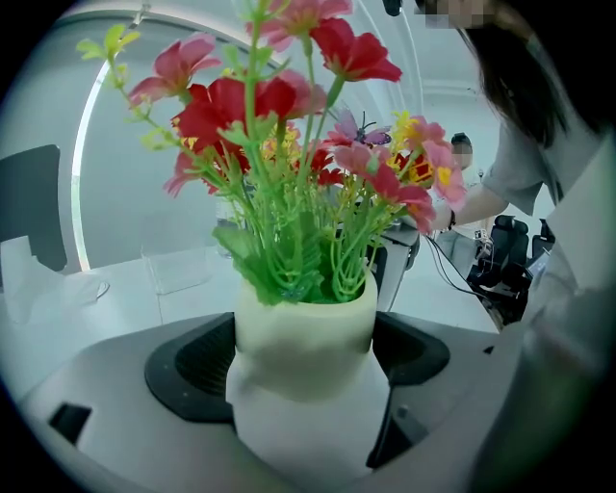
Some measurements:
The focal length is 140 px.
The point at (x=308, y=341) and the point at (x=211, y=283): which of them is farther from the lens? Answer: point at (x=211, y=283)
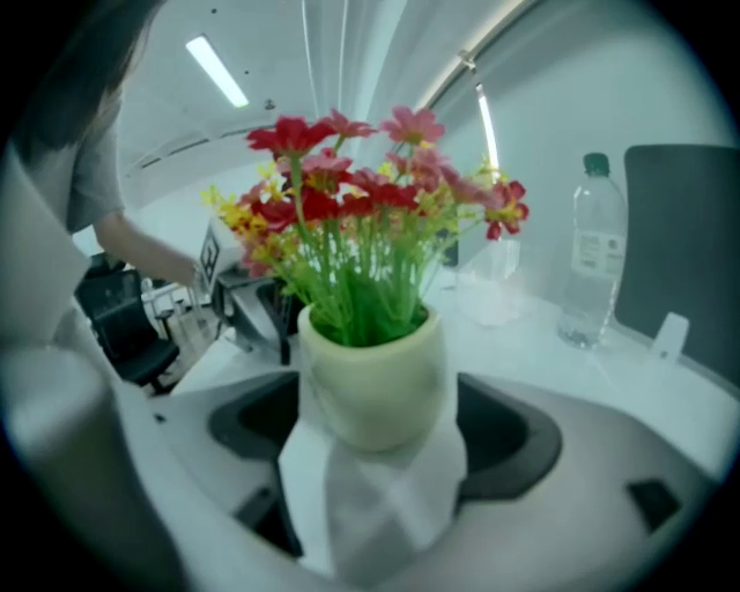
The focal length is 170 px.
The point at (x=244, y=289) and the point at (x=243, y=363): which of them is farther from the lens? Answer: point at (x=243, y=363)
